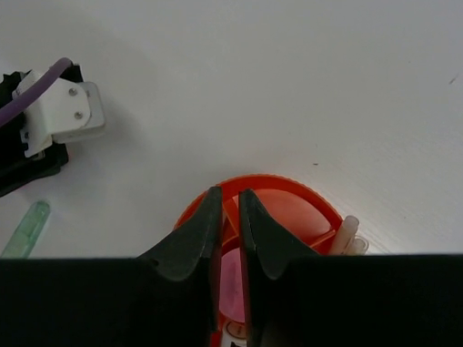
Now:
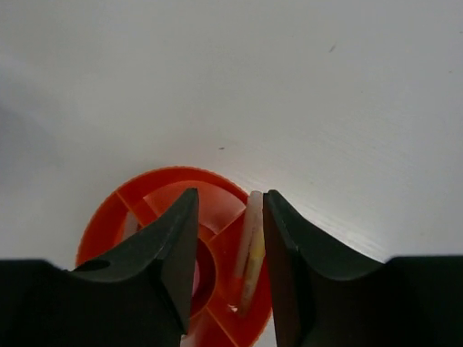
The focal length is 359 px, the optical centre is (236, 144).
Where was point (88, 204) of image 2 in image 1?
[180, 193]
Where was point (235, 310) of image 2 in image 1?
hidden
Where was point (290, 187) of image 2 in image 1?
[380, 217]
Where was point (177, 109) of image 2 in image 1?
[278, 119]
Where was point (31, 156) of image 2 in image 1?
[138, 139]
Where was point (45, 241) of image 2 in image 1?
[137, 219]
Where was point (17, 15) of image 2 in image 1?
[148, 11]
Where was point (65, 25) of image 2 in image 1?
[188, 25]
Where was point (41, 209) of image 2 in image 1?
[139, 188]
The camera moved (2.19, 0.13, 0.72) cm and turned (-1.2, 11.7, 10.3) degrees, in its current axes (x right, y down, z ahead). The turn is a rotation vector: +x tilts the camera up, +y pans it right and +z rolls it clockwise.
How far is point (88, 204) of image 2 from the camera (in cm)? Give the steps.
Same point in image 1: (180, 193)
Lens distortion: small
Without the rotation = (180, 193) rotated by (1.2, -11.7, -10.3) degrees = (112, 204)
Disparity in x = 112 - 88 = 24 px
Pixels from centre = 112 - 236 = -124 px
Depth = (focal length * move right - pixels from centre * move ahead) / disparity = (359 * 2.19 - (-124) * 0.72) / 24 = (786.21 - (-89.28)) / 24 = 875.49 / 24 = 36.5 cm
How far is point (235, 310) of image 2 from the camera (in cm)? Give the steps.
Same point in image 1: hidden, so can't triangulate
Depth by eye: about 26.4 cm
